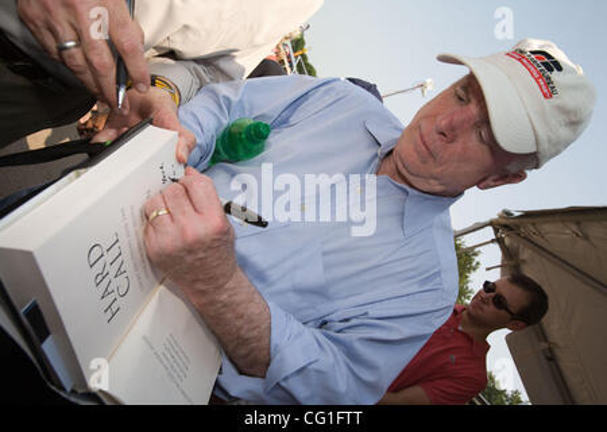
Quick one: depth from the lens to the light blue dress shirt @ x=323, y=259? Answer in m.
Roughly 0.513 m.
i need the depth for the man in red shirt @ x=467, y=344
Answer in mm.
Roughly 1086 mm.
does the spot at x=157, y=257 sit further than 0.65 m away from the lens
No.
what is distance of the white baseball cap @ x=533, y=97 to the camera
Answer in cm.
Roughly 49.1 cm.
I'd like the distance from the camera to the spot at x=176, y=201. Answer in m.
Roughly 0.325 m.
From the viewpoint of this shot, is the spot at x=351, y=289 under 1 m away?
Yes.
